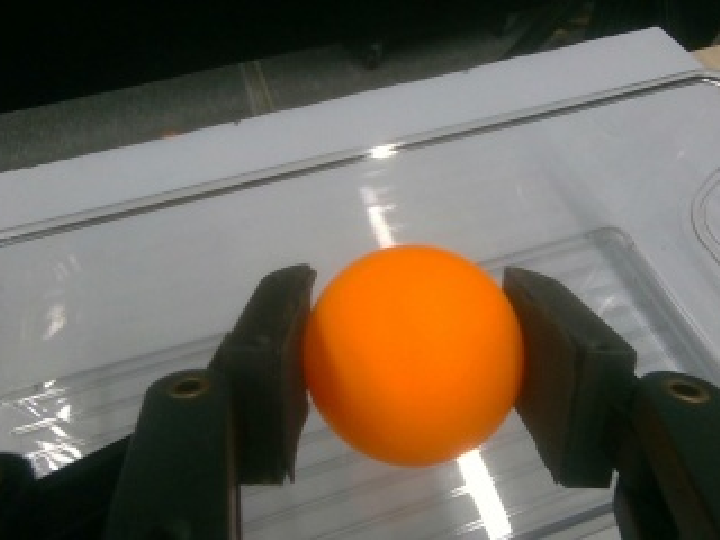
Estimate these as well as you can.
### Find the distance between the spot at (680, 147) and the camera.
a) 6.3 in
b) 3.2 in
a

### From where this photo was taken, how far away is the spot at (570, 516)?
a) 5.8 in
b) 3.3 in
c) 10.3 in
a

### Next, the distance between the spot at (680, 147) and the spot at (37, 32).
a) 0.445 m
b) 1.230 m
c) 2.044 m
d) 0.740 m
b

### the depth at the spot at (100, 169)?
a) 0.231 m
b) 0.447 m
a

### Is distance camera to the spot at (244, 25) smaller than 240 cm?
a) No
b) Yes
b

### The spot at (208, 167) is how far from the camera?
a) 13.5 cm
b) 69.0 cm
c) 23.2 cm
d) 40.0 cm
c

